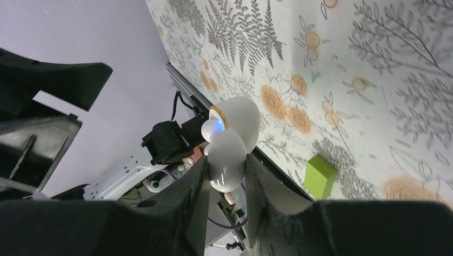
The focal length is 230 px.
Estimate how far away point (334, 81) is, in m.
0.156
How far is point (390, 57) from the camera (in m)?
0.116
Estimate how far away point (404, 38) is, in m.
0.106
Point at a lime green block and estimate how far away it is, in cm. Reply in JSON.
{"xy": [321, 173], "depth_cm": 20.8}
